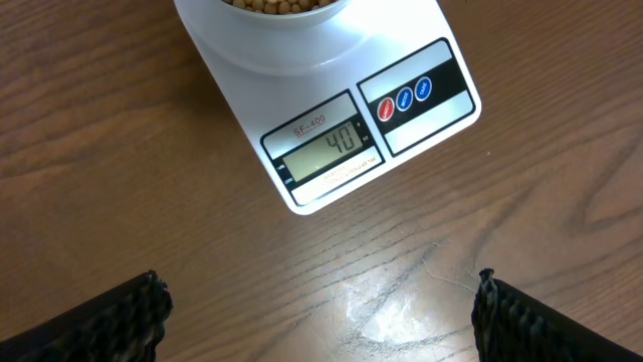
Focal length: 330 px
Operator: What offset, measured in the gripper's frame, separates the fingertips from the bowl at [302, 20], in cm? No need to be exact. Don't use digits.
Robot: left by one centimetre, up by seven centimetres and forward by twelve centimetres
Operator: how far r the fingers from the scale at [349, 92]
I need it in cm. No need to be exact. Don't use digits.
Robot: fifteen centimetres
